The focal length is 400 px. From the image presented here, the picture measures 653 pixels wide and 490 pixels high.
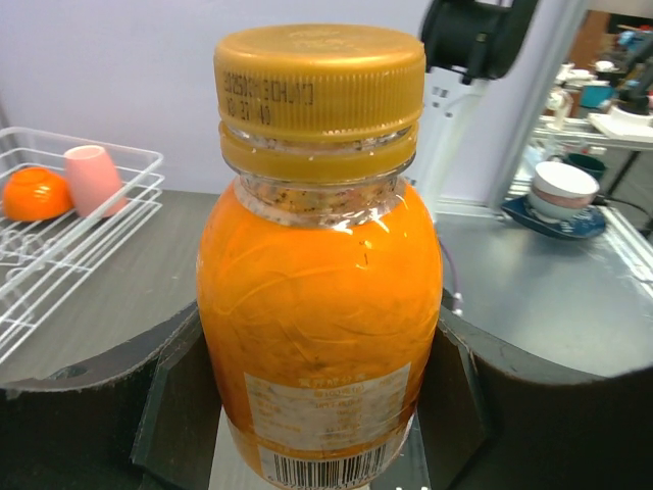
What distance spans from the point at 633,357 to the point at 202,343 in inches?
26.68

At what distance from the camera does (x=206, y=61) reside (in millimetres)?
703

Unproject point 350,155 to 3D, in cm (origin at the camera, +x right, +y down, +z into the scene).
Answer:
(0.4, -1.7, 7.4)

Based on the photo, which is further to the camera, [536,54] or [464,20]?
[536,54]

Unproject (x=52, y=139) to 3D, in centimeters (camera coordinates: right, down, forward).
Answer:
(-55.9, -21.9, 80.5)

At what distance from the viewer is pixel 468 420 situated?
3.25 inches

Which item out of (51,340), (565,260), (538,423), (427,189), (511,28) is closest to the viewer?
(538,423)

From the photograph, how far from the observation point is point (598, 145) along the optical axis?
1117 millimetres

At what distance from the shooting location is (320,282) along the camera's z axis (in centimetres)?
8.0

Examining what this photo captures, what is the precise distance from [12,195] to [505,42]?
0.748 m

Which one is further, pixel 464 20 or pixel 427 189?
pixel 427 189

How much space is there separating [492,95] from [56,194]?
2.579 feet

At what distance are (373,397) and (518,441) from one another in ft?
0.121

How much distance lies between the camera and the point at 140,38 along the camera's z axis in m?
0.684

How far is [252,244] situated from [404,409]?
0.210ft

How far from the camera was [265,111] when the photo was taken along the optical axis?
6.9cm

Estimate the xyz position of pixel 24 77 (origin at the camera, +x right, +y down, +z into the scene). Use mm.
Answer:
(-559, -314, 732)

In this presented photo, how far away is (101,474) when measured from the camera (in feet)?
0.205

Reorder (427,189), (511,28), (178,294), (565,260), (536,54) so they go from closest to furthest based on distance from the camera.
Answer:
1. (511,28)
2. (427,189)
3. (178,294)
4. (536,54)
5. (565,260)

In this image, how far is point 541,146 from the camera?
1.081 metres

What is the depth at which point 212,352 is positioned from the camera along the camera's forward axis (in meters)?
0.103

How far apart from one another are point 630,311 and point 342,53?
2.524ft

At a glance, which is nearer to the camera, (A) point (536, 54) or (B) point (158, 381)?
(B) point (158, 381)
